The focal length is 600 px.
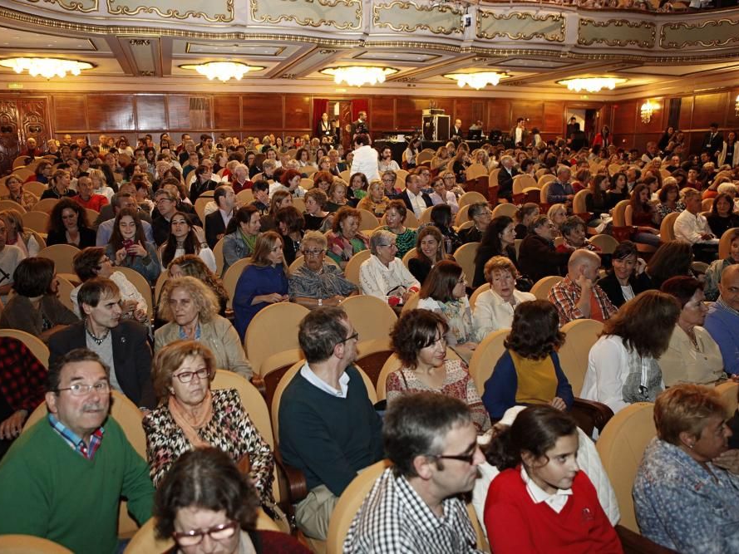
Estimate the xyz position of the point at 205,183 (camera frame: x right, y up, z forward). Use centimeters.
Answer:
(-233, 132, 844)

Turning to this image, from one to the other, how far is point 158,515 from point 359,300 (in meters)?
2.47

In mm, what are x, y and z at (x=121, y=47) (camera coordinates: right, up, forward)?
(-4321, 4002, 10317)

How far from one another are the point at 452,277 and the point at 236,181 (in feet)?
19.1

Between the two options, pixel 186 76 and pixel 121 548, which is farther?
pixel 186 76

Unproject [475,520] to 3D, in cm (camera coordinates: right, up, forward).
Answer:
(38, -87, 215)

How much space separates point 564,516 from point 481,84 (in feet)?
48.4

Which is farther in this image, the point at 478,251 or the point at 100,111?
the point at 100,111

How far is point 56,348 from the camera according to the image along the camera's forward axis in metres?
2.90

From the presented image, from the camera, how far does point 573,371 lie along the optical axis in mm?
3477

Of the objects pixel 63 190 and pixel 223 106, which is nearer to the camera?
pixel 63 190

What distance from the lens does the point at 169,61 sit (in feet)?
41.2

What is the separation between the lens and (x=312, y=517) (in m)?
2.30

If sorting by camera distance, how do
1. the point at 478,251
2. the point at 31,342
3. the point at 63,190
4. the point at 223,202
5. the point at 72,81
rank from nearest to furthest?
the point at 31,342 < the point at 478,251 < the point at 223,202 < the point at 63,190 < the point at 72,81

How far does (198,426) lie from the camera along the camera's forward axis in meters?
2.24

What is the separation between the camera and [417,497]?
165 centimetres

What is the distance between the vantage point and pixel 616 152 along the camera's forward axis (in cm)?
1697

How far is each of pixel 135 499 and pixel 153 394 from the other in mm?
898

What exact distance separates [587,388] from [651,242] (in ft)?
16.4

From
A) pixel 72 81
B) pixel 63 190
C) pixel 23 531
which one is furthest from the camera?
pixel 72 81

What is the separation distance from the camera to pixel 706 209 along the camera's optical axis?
8.74 meters

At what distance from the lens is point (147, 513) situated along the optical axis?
2109 millimetres

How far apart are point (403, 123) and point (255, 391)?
56.3 ft
